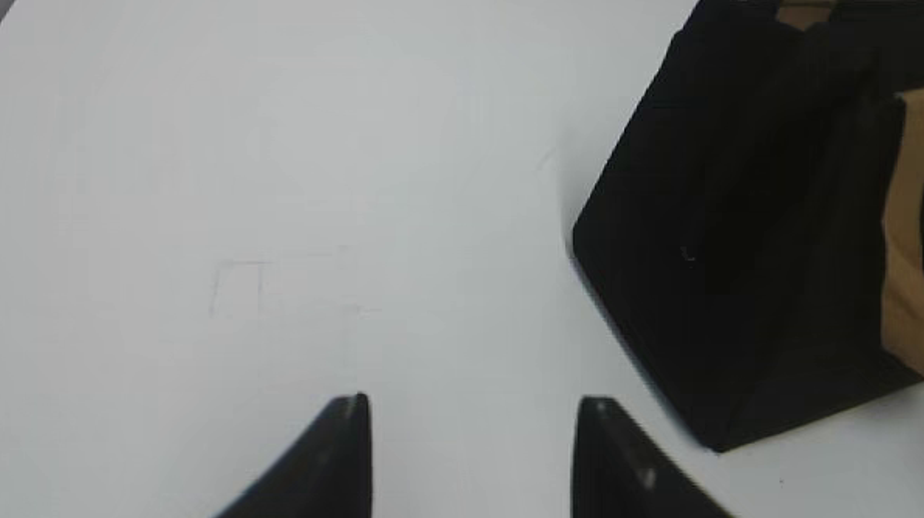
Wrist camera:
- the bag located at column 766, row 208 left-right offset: right 0.116 metres
